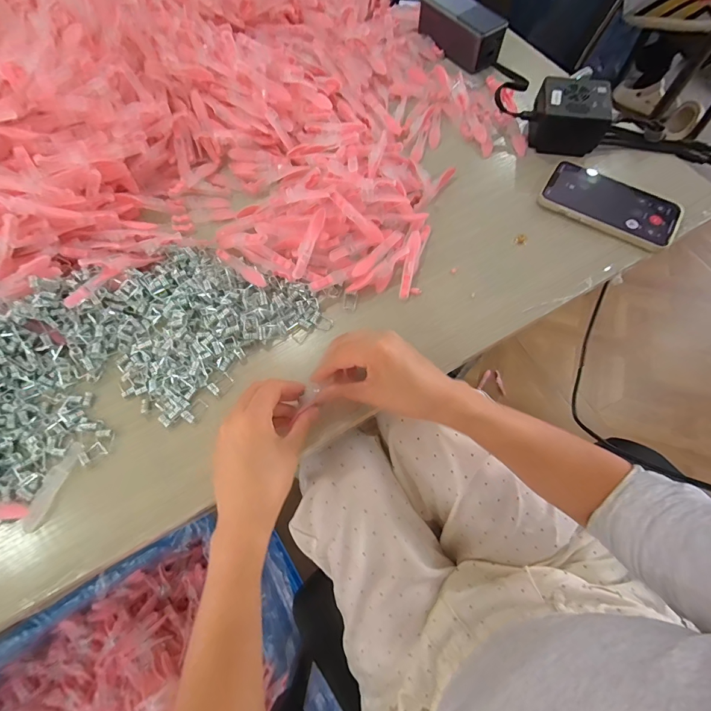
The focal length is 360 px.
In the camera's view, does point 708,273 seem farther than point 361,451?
Yes

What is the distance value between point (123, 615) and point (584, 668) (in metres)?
0.717

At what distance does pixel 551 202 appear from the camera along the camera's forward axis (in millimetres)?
412

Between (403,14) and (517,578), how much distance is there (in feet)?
2.599

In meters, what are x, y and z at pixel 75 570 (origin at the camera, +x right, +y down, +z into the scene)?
(-0.241, 0.185, 0.310)

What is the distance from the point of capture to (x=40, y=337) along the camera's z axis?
14.35 inches

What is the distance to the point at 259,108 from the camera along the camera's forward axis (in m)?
0.446

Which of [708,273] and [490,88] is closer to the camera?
[490,88]

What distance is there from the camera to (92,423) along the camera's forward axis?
0.349 m

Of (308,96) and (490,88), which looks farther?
(490,88)

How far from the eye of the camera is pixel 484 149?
1.494 ft

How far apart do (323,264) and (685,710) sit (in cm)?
40.1

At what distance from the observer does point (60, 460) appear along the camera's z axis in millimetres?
336

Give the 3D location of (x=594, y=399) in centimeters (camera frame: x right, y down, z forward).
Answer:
(73.4, 13.6, 110.6)

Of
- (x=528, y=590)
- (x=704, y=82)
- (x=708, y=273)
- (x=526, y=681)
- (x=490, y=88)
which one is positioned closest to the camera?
(x=526, y=681)

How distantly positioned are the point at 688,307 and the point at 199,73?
4.989 ft

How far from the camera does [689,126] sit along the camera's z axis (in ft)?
4.496

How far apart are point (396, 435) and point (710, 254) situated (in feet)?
5.134

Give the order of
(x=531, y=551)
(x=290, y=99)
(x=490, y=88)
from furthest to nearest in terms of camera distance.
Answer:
(x=490, y=88), (x=290, y=99), (x=531, y=551)

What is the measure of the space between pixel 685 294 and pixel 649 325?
196mm

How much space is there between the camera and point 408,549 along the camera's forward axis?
383 mm

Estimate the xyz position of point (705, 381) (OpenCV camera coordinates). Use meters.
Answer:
(1.076, 0.079, 1.109)

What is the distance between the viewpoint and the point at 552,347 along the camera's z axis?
3.759 feet
